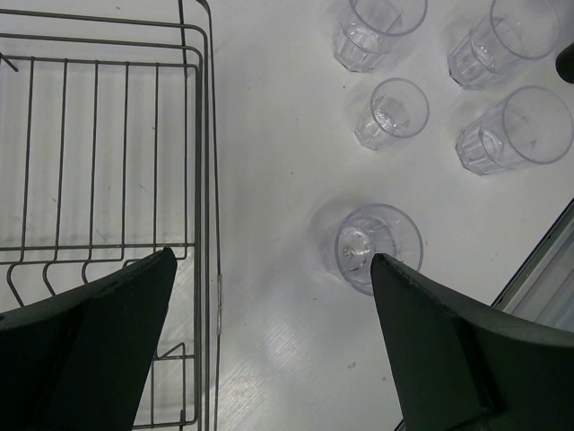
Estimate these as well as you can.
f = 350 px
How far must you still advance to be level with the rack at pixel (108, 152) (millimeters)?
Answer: 205
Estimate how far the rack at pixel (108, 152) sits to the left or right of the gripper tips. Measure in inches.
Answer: left by 7.2
